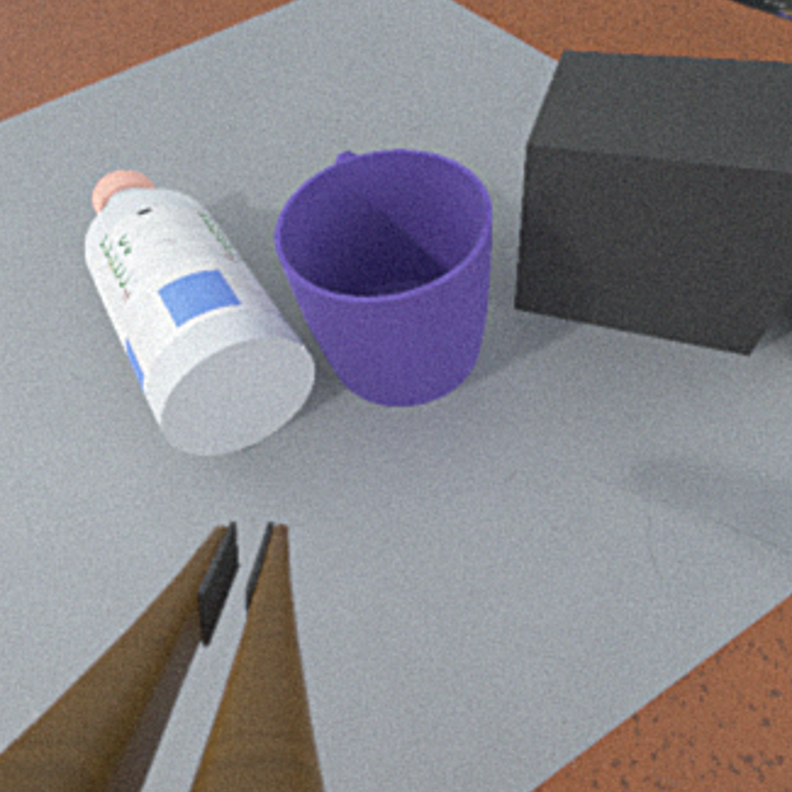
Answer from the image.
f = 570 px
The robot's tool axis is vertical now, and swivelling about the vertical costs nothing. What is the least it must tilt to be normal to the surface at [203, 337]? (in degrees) 1 deg
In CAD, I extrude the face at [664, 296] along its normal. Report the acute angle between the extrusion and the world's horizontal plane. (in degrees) 0 deg
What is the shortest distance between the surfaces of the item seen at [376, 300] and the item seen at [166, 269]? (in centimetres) 0.5 centimeters
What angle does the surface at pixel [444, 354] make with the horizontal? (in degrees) 87 deg
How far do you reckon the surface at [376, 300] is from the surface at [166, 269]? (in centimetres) 8.6 centimeters
